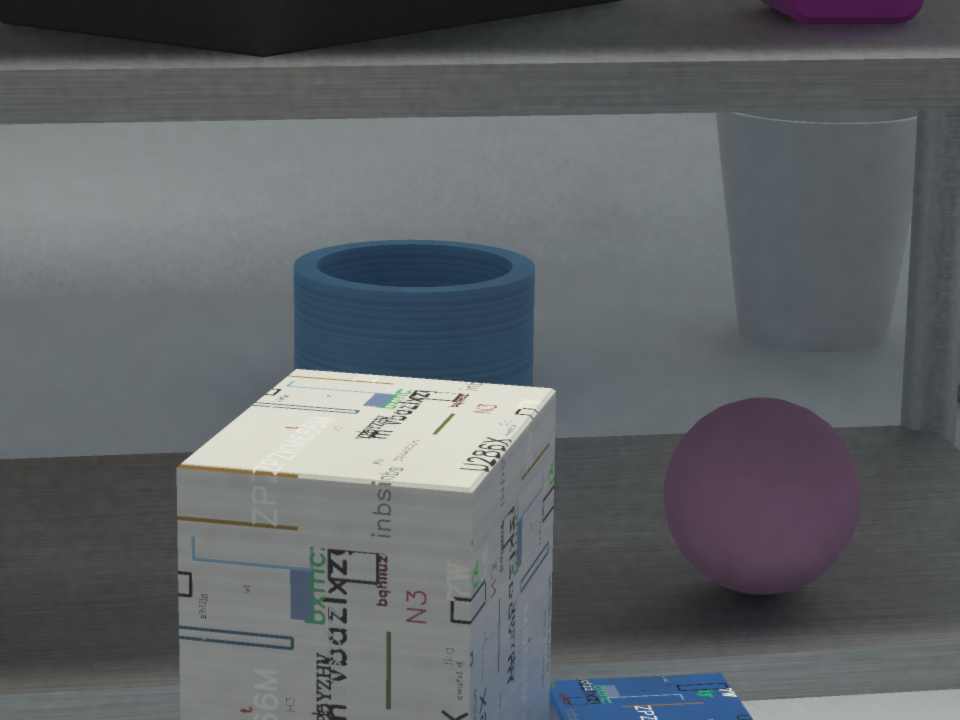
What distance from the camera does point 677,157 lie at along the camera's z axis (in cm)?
154.1

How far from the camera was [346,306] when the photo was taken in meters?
1.002

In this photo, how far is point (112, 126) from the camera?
161.7 cm

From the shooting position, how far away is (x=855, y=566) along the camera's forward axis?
80.6 cm

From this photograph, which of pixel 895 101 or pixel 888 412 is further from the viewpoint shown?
pixel 888 412

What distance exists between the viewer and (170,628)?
747 mm

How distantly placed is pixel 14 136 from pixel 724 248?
1.591ft

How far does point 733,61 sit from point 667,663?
0.164 metres

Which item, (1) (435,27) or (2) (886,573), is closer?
(1) (435,27)

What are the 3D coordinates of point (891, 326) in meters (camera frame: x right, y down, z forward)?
(0.176, -0.014, 1.154)

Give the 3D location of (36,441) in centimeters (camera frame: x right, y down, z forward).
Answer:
(-16.0, 2.9, 96.9)

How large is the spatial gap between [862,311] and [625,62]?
0.442 metres

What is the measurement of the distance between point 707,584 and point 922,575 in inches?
2.58

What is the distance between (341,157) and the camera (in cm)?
152.7

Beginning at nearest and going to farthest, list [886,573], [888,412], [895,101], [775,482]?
[895,101], [775,482], [886,573], [888,412]

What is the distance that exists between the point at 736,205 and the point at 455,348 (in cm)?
16.8

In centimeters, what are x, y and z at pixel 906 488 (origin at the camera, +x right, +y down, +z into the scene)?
(14.0, 4.2, 88.3)

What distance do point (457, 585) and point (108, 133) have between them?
109.2cm

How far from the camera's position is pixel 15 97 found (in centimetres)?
66.0

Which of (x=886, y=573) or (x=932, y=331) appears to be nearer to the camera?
(x=886, y=573)

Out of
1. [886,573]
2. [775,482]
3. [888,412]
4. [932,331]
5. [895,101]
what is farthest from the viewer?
[888,412]

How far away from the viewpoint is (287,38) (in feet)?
2.262

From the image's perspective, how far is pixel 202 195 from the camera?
4.639ft
